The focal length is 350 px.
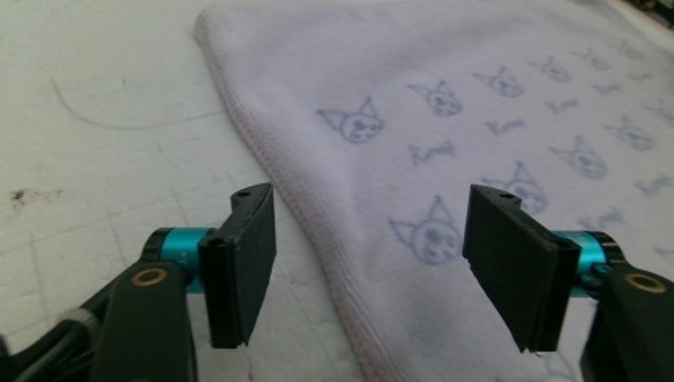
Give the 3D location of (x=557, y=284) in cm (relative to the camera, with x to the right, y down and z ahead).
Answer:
(4.2, 1.8, 6.6)

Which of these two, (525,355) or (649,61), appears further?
(649,61)

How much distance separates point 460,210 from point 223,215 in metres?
0.093

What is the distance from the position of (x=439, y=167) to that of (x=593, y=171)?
3.62 inches

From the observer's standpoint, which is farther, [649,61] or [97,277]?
[649,61]

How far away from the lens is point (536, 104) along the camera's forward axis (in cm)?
20.5

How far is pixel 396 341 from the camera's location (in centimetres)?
10.7

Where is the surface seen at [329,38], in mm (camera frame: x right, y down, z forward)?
(-4, -86, 194)

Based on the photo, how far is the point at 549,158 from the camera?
0.582 ft

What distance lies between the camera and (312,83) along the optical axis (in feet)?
0.552

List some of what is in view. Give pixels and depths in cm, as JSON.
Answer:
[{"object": "towel", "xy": [444, 144], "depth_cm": 16.5}, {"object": "foam sheet", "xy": [102, 96], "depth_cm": 13.5}]

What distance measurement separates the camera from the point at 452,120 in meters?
0.177

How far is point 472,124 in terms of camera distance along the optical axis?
178mm

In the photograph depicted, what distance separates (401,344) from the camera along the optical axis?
0.106 meters

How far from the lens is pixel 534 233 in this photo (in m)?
0.071

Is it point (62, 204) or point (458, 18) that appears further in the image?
point (458, 18)

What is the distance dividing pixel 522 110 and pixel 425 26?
85 mm
